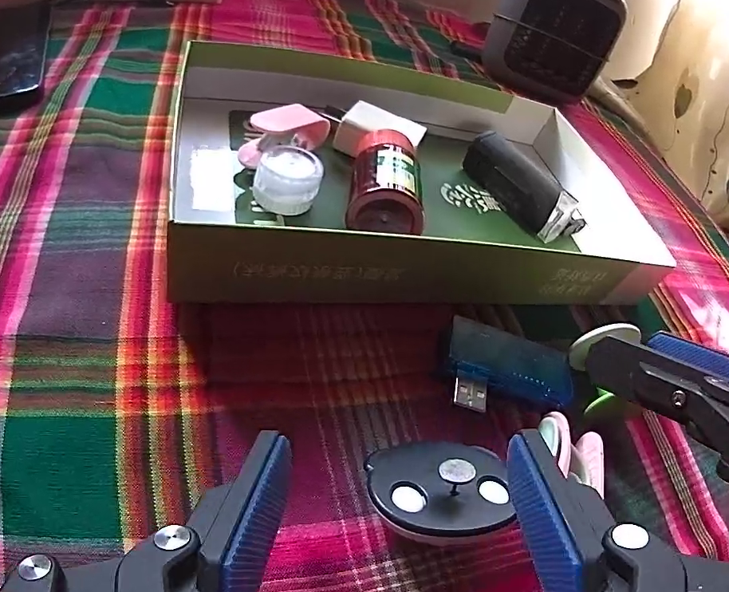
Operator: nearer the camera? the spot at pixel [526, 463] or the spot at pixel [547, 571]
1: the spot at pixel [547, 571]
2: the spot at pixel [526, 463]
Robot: 1: the spot at pixel [547, 571]
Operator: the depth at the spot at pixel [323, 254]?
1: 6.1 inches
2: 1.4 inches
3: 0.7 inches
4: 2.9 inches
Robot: 1: 6.1 inches
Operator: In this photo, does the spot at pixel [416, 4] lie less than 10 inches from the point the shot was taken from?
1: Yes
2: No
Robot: 2: No
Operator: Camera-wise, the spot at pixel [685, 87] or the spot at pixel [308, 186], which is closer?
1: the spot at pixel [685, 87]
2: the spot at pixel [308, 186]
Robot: 2: the spot at pixel [308, 186]
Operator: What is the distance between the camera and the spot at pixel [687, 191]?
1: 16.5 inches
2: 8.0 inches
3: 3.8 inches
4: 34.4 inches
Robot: 1: 16.5 inches
